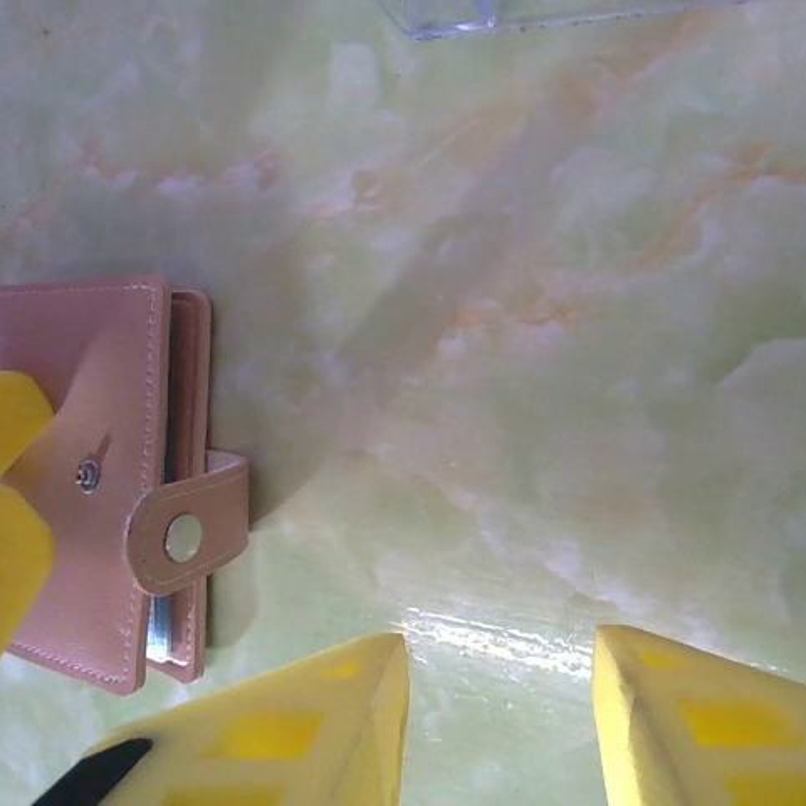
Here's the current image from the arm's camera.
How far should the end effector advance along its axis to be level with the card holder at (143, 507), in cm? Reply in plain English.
The fingertips would draw even with the card holder at (143, 507) after a forward move of 4.4 cm.
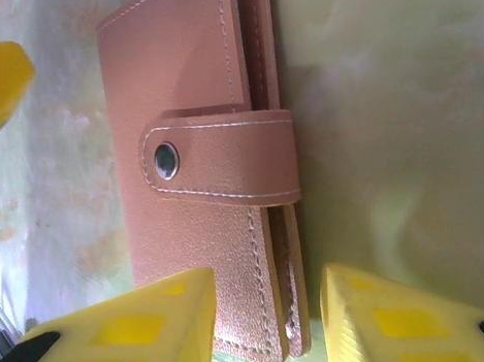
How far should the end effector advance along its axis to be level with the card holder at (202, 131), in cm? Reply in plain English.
The fingertips would draw even with the card holder at (202, 131) after a forward move of 2.3 cm.
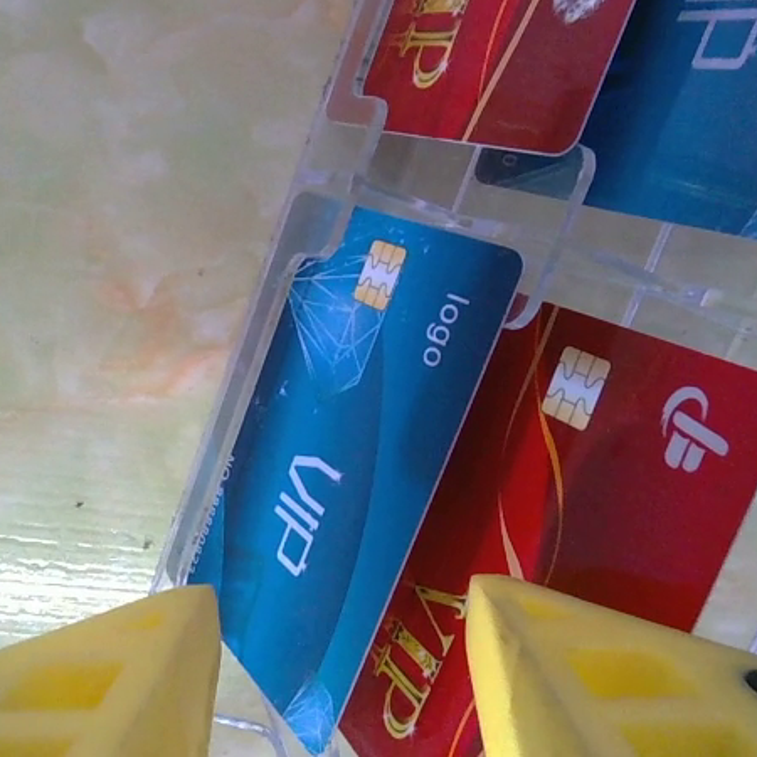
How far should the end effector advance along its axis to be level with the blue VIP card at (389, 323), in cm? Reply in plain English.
The fingertips would draw even with the blue VIP card at (389, 323) after a forward move of 3.1 cm.
